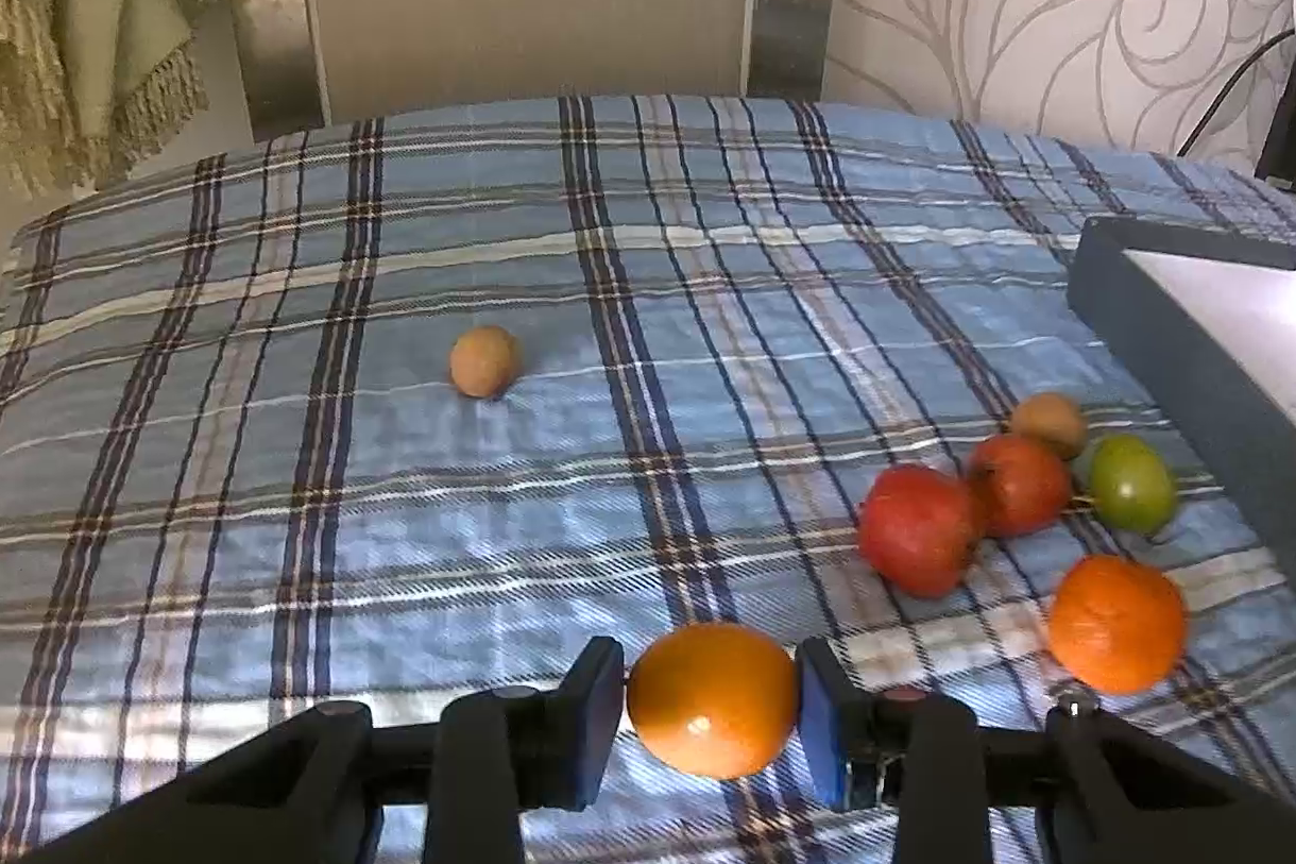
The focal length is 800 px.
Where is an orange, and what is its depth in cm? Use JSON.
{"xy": [713, 701], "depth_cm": 12.8}
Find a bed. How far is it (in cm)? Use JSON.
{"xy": [288, 487], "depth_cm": 22.1}
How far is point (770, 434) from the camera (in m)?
0.252
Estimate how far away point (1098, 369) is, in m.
0.294
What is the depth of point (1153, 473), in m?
0.218
